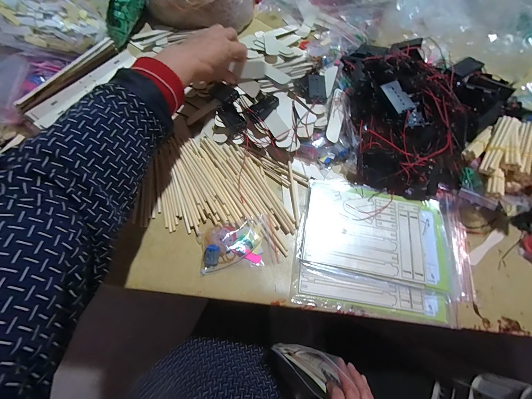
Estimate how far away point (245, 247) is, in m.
0.34
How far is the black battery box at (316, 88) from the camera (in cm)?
42.5
